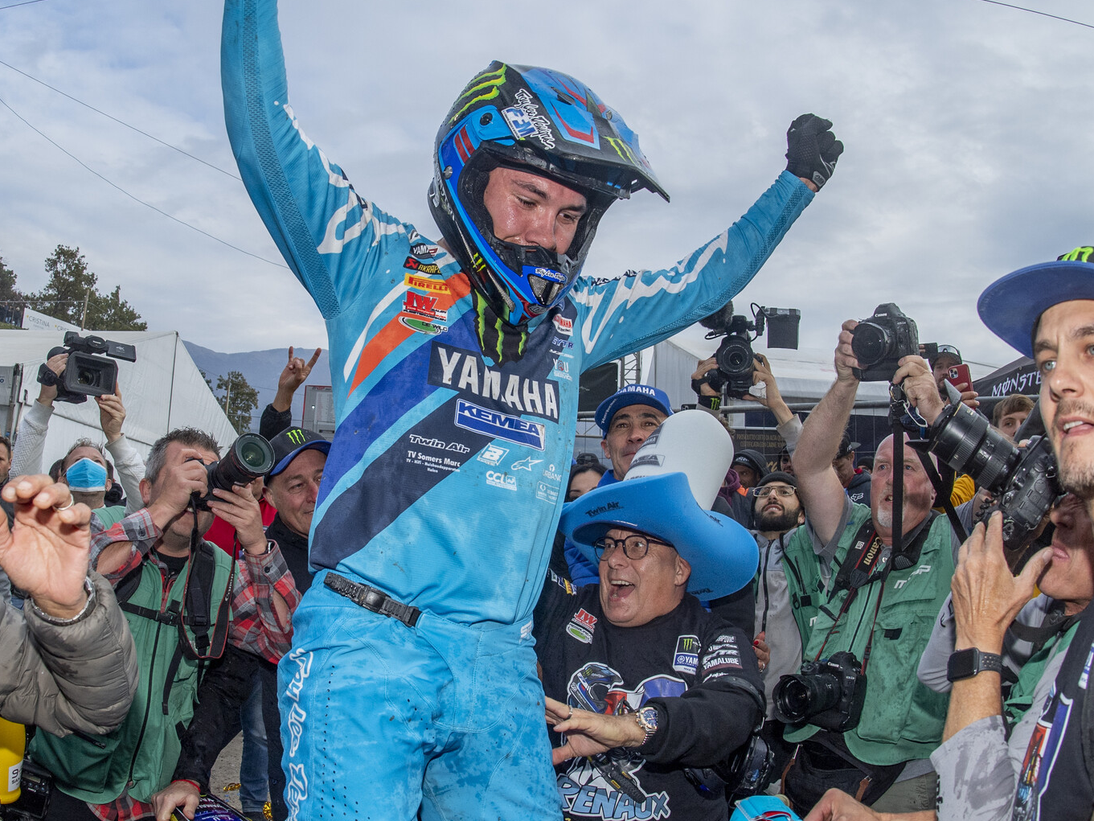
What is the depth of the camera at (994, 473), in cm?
119.0
